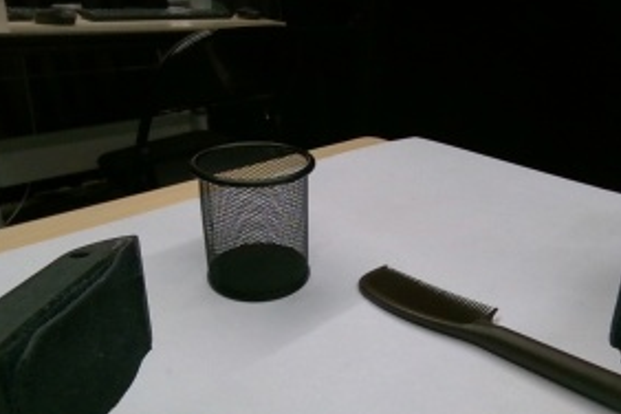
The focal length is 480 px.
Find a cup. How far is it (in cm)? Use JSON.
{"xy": [252, 221], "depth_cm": 33.1}
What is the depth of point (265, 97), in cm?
132.5
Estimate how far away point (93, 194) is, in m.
1.974
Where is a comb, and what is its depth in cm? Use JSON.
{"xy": [498, 340], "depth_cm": 31.9}
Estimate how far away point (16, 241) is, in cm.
46.5
